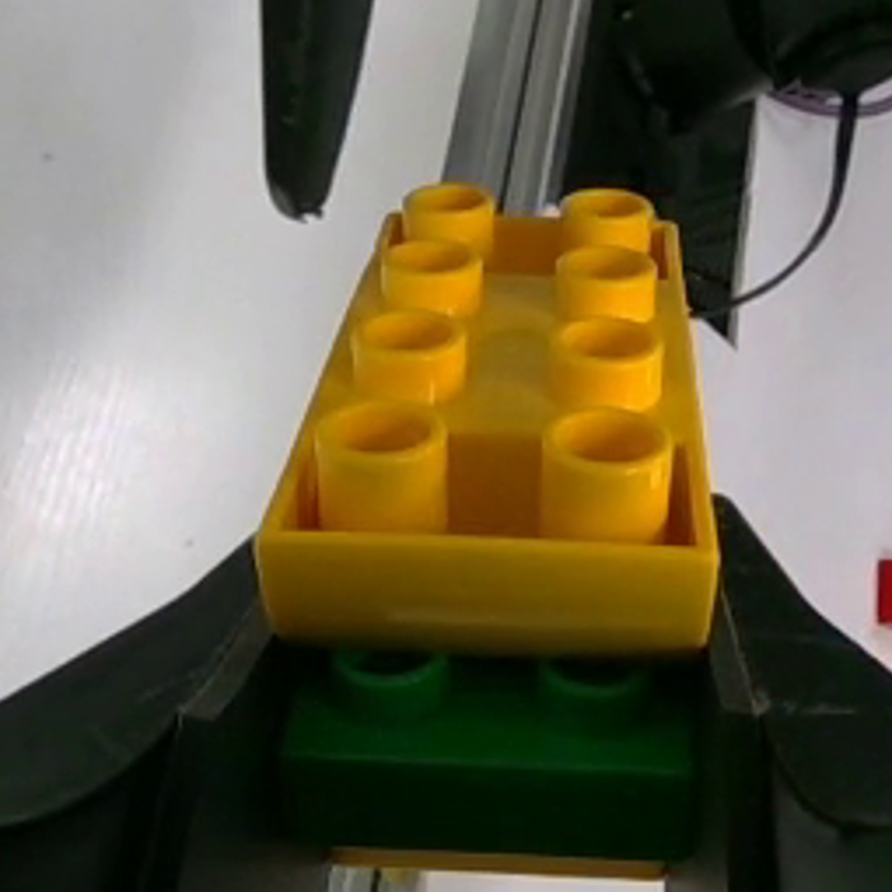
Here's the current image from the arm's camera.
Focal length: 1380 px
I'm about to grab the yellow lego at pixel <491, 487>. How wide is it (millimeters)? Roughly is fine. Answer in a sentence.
Measured across, the yellow lego at pixel <491, 487> comes to 31 mm.
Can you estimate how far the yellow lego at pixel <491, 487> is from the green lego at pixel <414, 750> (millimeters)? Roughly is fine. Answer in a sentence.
The vector from the green lego at pixel <414, 750> to the yellow lego at pixel <491, 487> has a length of 21 mm.
